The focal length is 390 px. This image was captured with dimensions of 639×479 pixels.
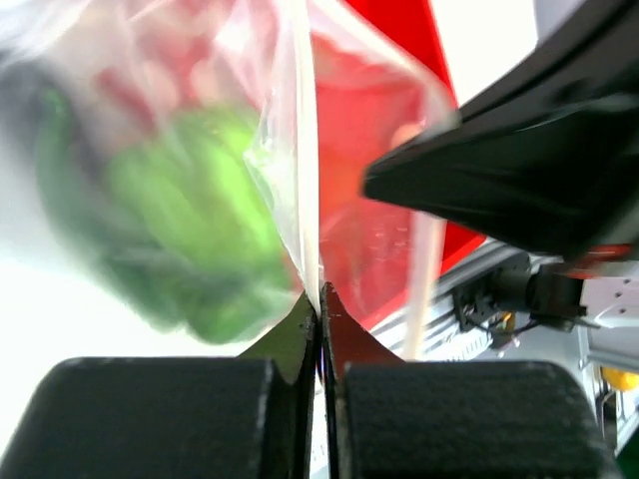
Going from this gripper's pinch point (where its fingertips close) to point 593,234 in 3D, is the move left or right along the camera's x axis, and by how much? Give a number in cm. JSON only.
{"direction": "right", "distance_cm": 10.1}

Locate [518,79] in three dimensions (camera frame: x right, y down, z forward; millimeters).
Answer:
(72, -60, 143)

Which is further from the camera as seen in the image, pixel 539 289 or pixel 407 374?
pixel 539 289

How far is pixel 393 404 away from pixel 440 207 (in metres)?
0.149

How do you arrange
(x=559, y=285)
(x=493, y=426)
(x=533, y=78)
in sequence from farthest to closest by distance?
(x=559, y=285)
(x=533, y=78)
(x=493, y=426)

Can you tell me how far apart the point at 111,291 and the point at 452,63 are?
52.4cm

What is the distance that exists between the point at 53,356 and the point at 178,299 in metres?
0.099

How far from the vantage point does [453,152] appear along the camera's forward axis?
0.150 meters

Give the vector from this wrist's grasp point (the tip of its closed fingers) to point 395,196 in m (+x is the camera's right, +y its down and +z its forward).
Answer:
(0.034, -0.038, 0.025)

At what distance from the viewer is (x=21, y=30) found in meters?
0.281

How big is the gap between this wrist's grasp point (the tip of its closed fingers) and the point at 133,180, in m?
0.248

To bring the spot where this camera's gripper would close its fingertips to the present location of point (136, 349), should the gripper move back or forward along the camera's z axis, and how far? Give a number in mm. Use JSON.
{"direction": "forward", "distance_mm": 175}

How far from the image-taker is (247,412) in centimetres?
3.2

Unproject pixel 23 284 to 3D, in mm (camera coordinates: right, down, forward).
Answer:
(-221, 31, 284)

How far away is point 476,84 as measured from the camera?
23.11 inches

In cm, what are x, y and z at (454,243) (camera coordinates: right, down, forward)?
(15.3, 0.1, 45.3)

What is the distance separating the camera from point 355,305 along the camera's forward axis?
40.8cm

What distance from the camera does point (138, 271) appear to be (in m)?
0.332

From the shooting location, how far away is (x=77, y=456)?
30mm

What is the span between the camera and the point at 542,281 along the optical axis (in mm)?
534

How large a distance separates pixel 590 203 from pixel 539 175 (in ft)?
0.064

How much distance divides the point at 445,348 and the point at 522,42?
531 millimetres

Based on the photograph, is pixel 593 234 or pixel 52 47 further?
pixel 52 47

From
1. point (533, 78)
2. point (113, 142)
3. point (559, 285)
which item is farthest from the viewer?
point (559, 285)

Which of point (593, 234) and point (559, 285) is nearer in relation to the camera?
point (593, 234)

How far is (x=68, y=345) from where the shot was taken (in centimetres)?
30.0

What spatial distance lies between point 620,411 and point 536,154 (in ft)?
3.443
